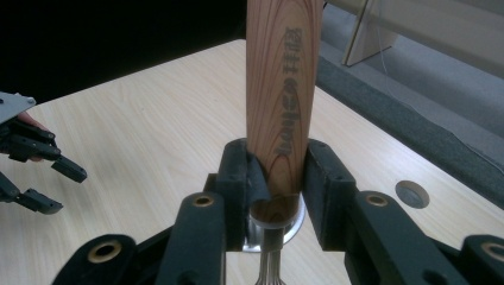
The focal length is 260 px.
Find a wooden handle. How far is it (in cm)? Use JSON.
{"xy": [284, 20], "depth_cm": 7.5}
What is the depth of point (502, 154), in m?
1.236
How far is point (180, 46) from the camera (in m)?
1.374
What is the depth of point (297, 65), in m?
0.079
